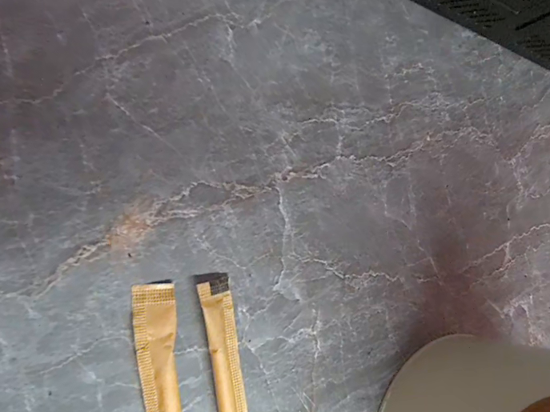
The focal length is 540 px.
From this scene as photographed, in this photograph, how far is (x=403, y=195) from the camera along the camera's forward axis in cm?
25.3

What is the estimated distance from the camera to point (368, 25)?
0.252 meters

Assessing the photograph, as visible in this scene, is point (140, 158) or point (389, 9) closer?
point (140, 158)

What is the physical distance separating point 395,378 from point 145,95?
0.156m

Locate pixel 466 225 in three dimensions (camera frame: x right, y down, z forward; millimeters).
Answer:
(99, 10, 270)

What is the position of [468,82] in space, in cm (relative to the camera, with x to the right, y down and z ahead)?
(10.3, -6.1, 27.9)

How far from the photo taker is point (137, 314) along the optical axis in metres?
0.194

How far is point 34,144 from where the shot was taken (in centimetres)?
18.6

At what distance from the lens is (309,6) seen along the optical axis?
238 millimetres

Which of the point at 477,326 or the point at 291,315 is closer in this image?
the point at 291,315

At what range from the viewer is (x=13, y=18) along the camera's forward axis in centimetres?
18.7

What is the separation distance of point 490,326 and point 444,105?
0.110m

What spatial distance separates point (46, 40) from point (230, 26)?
2.67 inches

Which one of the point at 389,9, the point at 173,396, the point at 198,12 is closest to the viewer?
the point at 173,396

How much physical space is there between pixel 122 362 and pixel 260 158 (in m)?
0.089

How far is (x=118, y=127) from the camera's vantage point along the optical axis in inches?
7.81

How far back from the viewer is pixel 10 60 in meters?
0.186

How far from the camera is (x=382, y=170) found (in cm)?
24.9

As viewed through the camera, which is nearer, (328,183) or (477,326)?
(328,183)

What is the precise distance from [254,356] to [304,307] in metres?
0.028

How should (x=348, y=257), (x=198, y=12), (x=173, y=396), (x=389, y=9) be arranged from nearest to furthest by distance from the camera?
(x=173, y=396), (x=198, y=12), (x=348, y=257), (x=389, y=9)

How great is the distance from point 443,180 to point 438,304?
0.058 metres

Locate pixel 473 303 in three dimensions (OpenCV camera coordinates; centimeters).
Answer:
(10.3, 4.7, 26.8)
